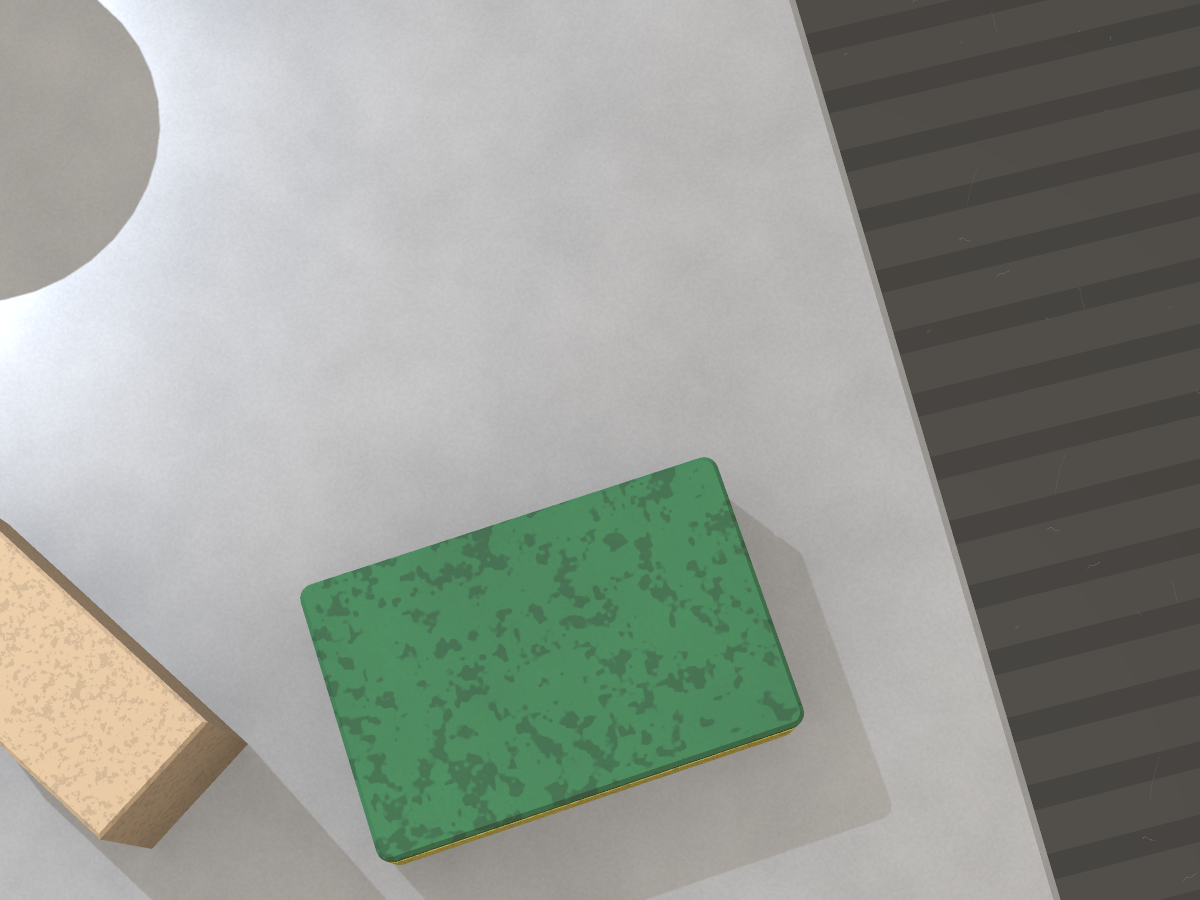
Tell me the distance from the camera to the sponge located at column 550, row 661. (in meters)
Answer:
0.453
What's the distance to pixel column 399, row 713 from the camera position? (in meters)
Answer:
0.450
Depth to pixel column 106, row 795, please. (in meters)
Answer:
0.419
